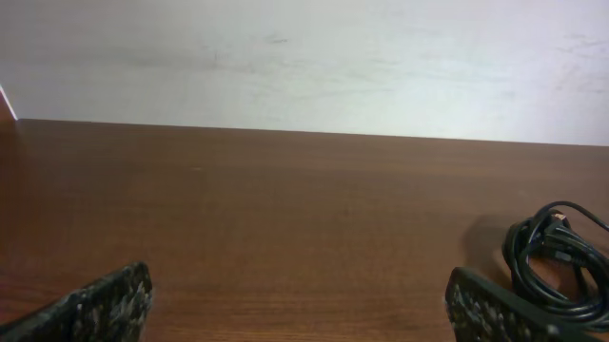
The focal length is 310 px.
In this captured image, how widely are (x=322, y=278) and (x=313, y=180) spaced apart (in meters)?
0.18

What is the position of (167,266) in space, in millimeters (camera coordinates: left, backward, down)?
(141, -315, 97)

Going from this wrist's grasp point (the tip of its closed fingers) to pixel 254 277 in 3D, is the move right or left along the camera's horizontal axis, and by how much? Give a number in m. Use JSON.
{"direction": "left", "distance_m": 0.050}

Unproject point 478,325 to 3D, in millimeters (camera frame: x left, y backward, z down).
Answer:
(-47, -83, 41)

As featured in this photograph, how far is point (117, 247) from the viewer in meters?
0.33

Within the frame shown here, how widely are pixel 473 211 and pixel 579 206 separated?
13.4cm

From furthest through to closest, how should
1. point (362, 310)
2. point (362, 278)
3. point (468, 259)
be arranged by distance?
point (468, 259) > point (362, 278) > point (362, 310)

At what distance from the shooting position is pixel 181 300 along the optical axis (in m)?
0.28

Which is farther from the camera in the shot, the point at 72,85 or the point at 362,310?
the point at 72,85

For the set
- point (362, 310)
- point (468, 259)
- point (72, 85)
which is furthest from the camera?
point (72, 85)

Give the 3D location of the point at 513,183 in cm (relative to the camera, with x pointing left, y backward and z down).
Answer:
(-33.5, -49.3, 1.9)

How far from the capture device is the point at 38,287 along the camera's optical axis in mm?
285

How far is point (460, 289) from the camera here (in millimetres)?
90

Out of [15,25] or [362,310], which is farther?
[15,25]

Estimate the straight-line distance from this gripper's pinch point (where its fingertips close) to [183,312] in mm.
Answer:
225

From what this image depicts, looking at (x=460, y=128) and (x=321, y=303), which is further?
(x=460, y=128)

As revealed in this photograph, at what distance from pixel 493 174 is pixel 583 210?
0.14 metres

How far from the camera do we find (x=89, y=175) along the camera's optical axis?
1.487ft

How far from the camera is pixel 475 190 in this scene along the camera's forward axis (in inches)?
18.53

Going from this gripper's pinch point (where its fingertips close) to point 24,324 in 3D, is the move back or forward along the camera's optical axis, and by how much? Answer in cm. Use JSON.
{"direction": "back", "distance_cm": 3.7}

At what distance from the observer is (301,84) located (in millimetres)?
581

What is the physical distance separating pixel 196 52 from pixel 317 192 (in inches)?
13.44

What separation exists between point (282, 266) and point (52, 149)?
0.47 meters

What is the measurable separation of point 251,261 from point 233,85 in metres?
0.37

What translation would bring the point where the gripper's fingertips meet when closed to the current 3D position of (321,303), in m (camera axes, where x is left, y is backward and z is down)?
(-0.016, -0.192, 0.089)

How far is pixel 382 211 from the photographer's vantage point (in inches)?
16.30

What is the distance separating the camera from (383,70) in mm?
568
